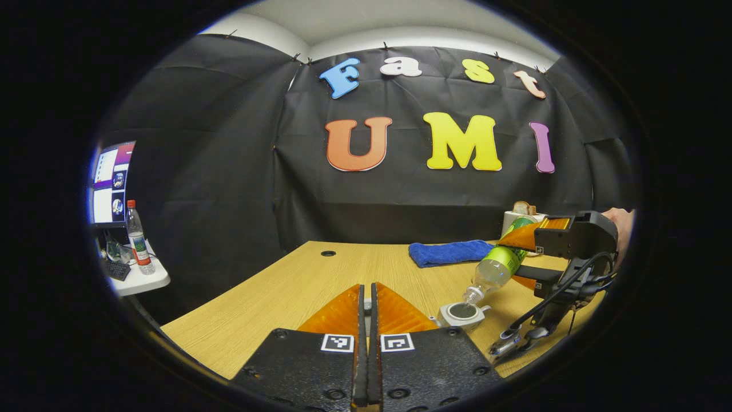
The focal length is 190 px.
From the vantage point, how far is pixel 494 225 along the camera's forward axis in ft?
2.061

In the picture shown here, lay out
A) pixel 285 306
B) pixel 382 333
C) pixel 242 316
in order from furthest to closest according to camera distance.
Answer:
1. pixel 285 306
2. pixel 242 316
3. pixel 382 333

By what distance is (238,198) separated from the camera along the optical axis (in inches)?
24.53

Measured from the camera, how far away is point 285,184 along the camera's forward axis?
31.58 inches

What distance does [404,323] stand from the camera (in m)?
0.084

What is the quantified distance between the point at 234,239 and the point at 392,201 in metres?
0.674

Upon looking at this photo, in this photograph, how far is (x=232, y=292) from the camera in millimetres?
270

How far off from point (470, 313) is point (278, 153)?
95.7 cm

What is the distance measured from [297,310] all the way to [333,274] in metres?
0.181

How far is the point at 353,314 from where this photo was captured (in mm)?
98

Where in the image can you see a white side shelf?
(140, 281)

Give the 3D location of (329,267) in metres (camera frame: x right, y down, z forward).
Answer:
(-0.101, 0.186, 0.485)

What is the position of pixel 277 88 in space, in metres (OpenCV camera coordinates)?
(-0.498, -0.772, 0.720)

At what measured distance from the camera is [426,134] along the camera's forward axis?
0.683 metres

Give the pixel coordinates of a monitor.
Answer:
(110, 183)

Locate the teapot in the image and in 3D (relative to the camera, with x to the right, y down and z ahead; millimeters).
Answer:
(464, 313), at (130, 157, 179)

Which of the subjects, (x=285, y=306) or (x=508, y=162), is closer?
(x=285, y=306)

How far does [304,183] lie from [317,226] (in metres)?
0.233

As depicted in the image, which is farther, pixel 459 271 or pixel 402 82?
pixel 402 82

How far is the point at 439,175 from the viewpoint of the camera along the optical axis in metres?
0.676
